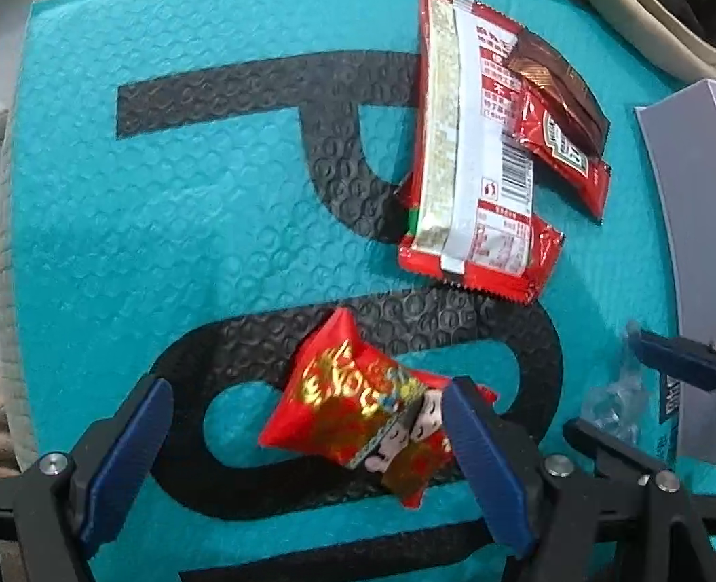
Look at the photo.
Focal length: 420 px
Question: Camera-to-pixel column 392, row 506 range? Measure in inches. Reply in plain English.
Answer: Approximately 5.9 in.

Question: distance from pixel column 51, row 115 to pixel column 392, row 506? Measure in inches. Reply in plain English.
Answer: It comes to 8.2 in.

Question: For this image, determine the depth of pixel column 163, row 352. Measure in inches. Reply in plain English.
Answer: Its depth is about 5.2 in.

Question: Camera-to-pixel column 428, row 214 range? Measure in inches. Reply in plain English.
Answer: Its depth is about 5.6 in.

Question: What distance separates pixel column 145, row 172 from pixel column 163, row 352? Measure in inches. Reply in plain English.
Answer: approx 2.6 in

Question: Report the depth value at pixel column 12, row 250. Measure in inches. Reply in plain English.
Answer: I'd estimate 4.7 in.

Question: What's the distance to pixel column 51, row 115 from the camera position? Measure in inches. Reply in plain English.
Answer: Roughly 4.8 in from the viewpoint.

Question: Using depth, how far is pixel column 111, row 110 from pixel column 428, row 214? Measure in inches. Reply in plain English.
Answer: About 5.0 in apart.

